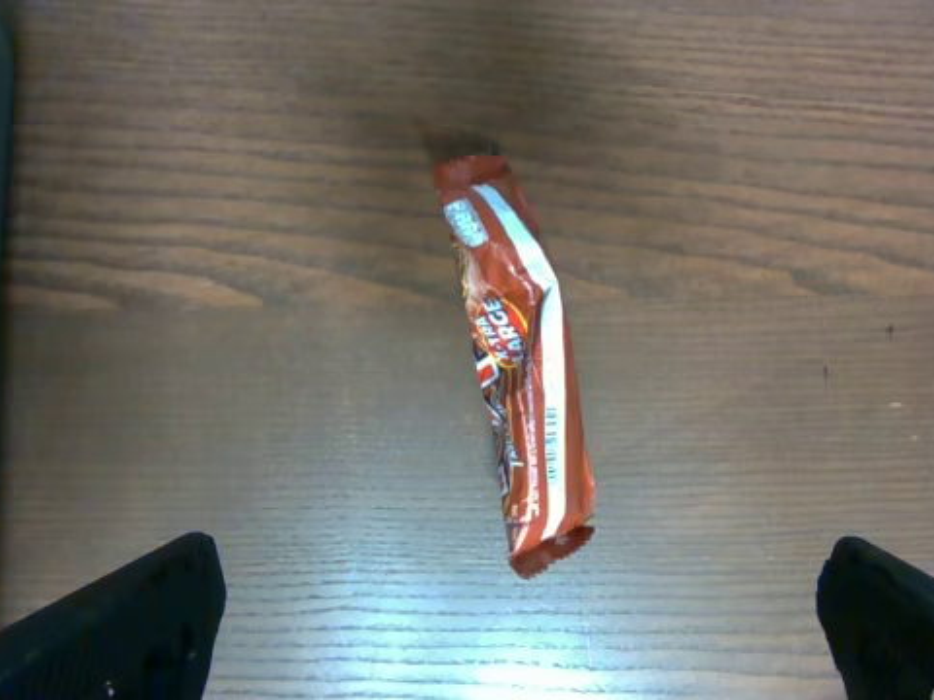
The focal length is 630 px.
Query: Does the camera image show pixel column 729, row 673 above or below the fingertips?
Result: Below.
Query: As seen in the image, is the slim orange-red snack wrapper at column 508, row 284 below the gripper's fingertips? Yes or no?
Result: No.
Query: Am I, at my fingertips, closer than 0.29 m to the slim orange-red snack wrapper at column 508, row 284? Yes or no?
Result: Yes.
